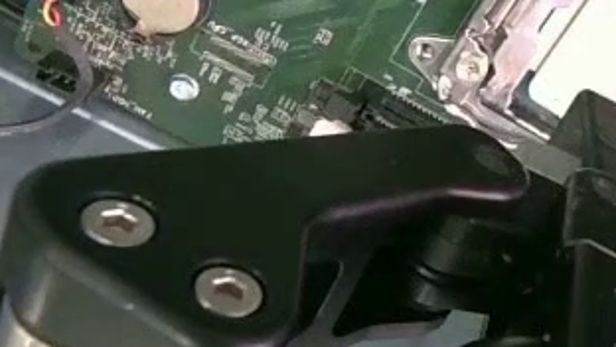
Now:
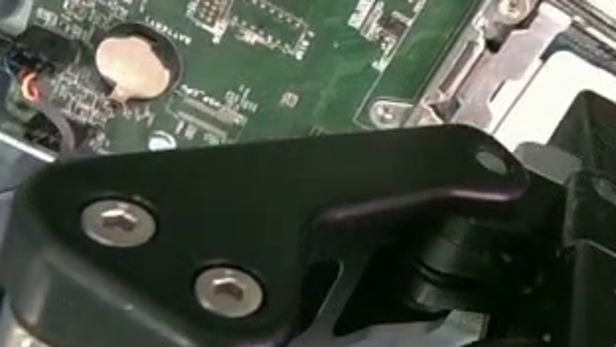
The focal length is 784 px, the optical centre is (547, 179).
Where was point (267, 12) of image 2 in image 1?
out of view
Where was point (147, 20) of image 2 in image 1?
out of view
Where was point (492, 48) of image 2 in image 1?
out of view
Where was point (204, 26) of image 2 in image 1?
out of view
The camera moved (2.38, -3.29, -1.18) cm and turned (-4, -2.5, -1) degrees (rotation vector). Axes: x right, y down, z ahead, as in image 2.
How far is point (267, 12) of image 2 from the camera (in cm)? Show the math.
Same point in image 1: out of view, so can't triangulate
Estimated depth ≈ 21.5 cm
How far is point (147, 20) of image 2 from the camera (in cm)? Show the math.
Same point in image 1: out of view, so can't triangulate
Estimated depth ≈ 21.7 cm
